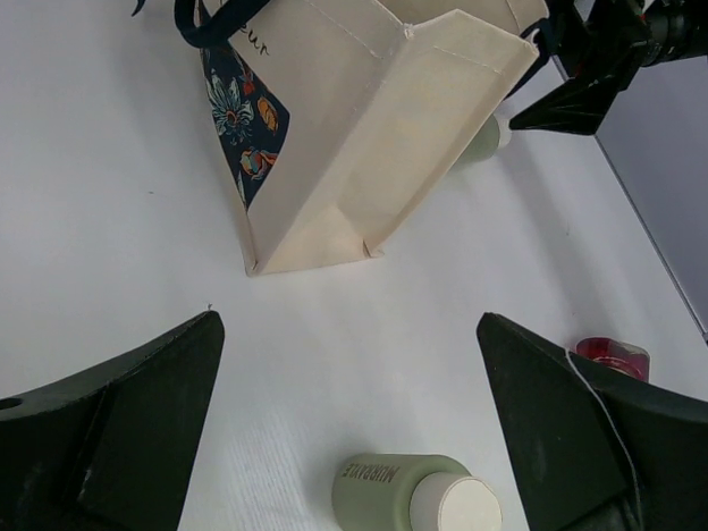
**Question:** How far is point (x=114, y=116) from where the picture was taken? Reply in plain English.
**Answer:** 42.9 centimetres.

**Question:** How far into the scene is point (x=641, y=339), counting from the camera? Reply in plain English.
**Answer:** The depth is 59.8 centimetres.

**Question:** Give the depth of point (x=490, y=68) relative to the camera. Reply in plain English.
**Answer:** Approximately 29.1 centimetres.

